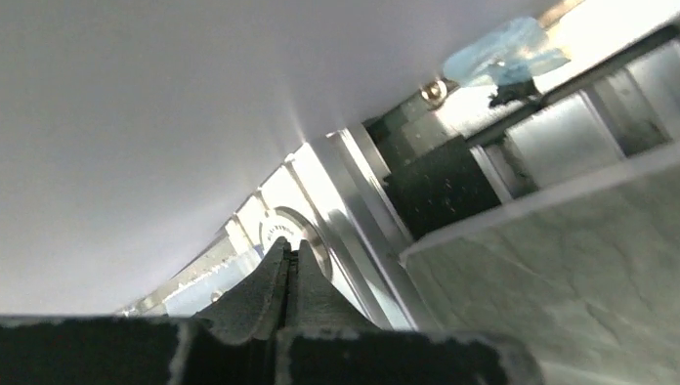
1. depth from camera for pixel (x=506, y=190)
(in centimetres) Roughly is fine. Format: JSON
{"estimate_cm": 12}
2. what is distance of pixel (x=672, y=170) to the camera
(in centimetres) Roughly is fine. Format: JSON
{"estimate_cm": 8}
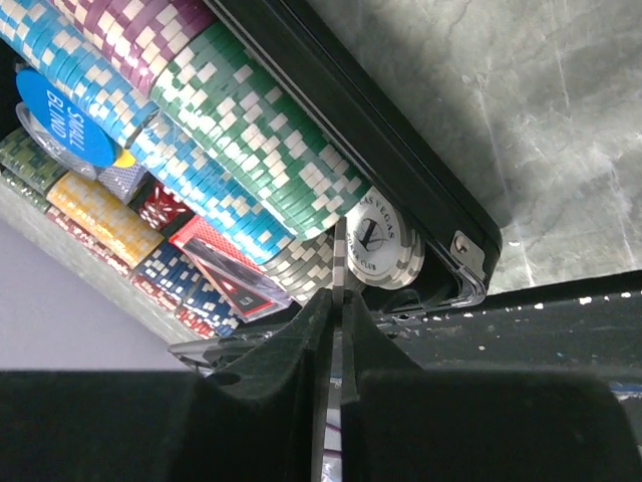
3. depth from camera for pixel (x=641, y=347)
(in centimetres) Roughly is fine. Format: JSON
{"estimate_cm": 17}
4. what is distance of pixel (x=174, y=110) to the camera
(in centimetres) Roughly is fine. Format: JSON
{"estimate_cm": 14}
